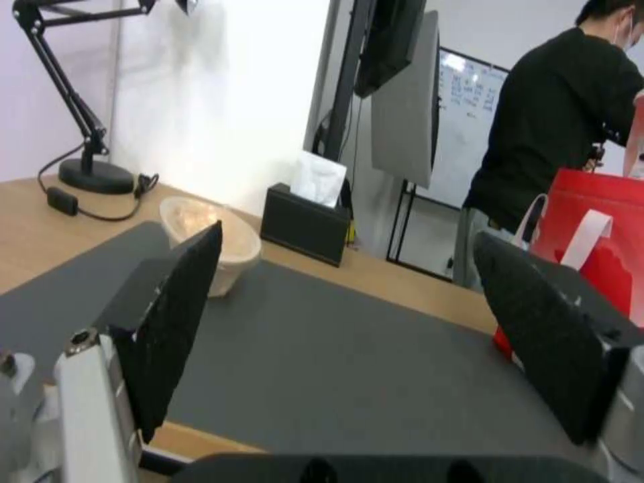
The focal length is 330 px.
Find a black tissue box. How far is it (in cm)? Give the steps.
Position in the image: (312, 229)
Edges: (264, 208), (345, 238)
Size in the image = √((345 − 264)² + (238 − 208)²) = 86 px
Actual size ≈ 19.3 cm
Depth = focal length × actual size / size in the image = 330 × 19.3 / 86 = 74.1 cm
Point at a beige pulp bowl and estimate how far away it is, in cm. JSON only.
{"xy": [186, 217], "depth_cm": 55.2}
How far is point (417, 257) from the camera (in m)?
3.17
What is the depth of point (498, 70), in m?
2.60
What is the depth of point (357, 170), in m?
3.13
